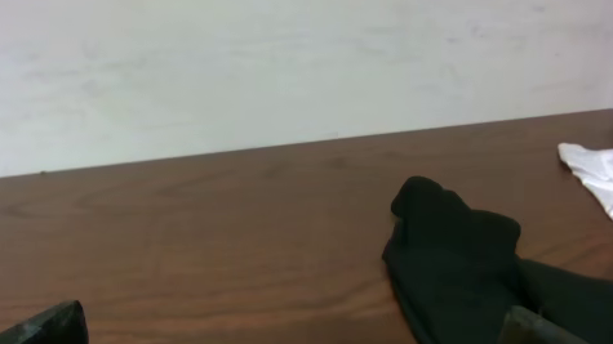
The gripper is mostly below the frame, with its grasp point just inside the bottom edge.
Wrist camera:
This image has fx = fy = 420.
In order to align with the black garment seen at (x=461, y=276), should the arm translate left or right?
Looks like right.
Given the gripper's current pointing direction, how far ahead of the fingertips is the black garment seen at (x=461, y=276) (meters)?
0.182 meters.
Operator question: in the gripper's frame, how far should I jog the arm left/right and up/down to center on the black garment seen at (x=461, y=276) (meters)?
It's 0.123 meters to the right and 0.118 meters down.
